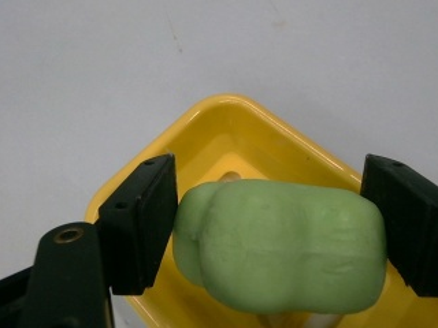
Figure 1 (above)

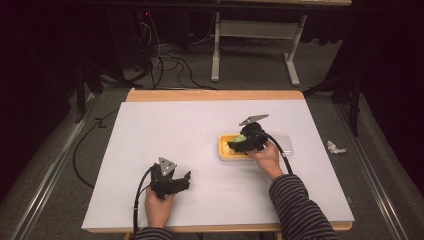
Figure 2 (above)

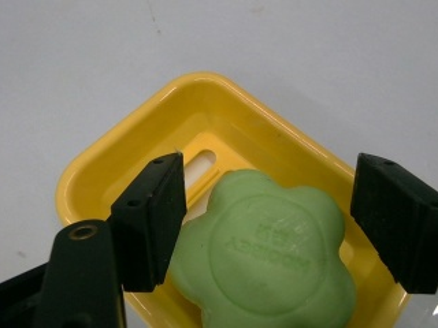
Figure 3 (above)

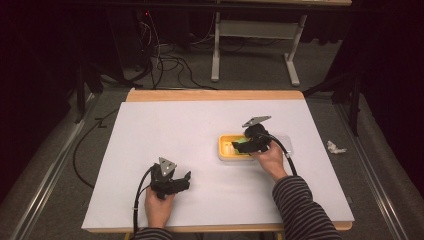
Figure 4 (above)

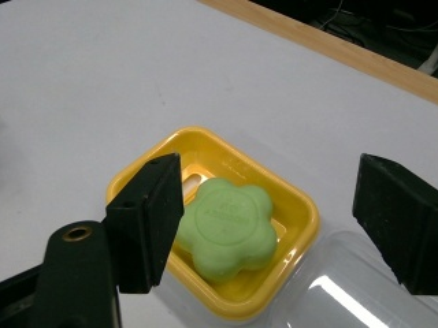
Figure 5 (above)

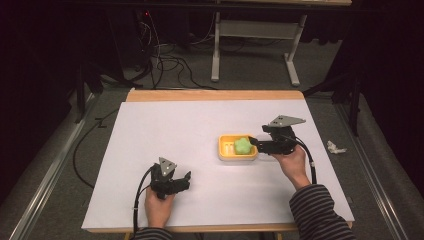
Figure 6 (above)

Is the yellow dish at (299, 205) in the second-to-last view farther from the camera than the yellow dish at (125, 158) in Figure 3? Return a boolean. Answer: true
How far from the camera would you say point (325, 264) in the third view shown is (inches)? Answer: ~3.6 in
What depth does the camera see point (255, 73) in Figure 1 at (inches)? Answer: ~7.4 in
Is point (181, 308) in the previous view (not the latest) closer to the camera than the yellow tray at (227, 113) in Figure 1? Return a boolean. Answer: false
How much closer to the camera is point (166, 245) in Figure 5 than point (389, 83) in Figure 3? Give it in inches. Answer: 3.6 in
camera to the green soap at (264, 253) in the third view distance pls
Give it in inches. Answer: ~3.7 in
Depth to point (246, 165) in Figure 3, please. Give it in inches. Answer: ~5.8 in
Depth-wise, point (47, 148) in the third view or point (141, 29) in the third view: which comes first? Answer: point (47, 148) in the third view
